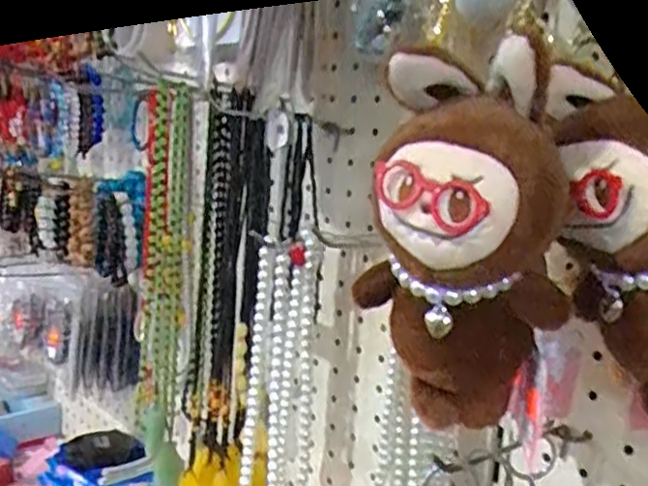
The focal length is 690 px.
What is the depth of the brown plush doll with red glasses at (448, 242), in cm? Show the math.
Opposite edges: (493, 94), (440, 430)
Physical size ≈ 14.2 cm
Apparent size = √((493 − 440)² + (430 − 94)²) = 340 px
Distance from the camera = focal length × physical size ÷ apparent size = 690 × 14.2 ÷ 340 = 28.8 cm
